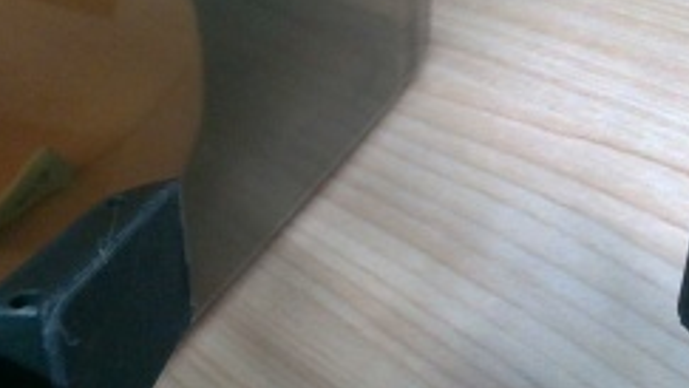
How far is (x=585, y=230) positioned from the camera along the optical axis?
0.143 meters

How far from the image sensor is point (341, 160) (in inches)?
6.55

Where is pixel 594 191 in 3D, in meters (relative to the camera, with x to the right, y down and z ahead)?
(0.061, -0.001, 0.148)

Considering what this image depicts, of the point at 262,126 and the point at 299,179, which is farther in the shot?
the point at 299,179

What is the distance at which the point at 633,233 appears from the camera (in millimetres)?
140

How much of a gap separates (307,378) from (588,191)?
3.16 inches

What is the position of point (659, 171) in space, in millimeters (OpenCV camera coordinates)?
(78, -6, 148)

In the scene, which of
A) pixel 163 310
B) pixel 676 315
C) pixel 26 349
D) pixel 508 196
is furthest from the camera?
pixel 508 196

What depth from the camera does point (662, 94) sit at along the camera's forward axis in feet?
0.530

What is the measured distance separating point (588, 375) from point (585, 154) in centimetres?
5.8

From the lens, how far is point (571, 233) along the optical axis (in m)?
0.143

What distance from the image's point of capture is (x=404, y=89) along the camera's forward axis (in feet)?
0.583

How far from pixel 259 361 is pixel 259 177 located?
1.62 inches

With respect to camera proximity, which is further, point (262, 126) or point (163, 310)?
point (262, 126)

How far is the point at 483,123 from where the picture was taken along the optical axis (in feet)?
0.547

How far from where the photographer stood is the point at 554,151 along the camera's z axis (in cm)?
15.7

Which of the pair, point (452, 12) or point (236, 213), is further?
point (452, 12)

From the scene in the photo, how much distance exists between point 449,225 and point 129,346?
9.1cm

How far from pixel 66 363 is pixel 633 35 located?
0.171 meters

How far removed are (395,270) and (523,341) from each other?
3.3 cm

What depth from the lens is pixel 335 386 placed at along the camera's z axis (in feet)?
0.436

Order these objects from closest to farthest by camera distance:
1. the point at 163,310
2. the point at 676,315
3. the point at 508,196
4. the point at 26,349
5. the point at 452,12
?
the point at 26,349 < the point at 163,310 < the point at 676,315 < the point at 508,196 < the point at 452,12

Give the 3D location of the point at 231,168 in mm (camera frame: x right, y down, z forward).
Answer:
(-22, -5, 121)
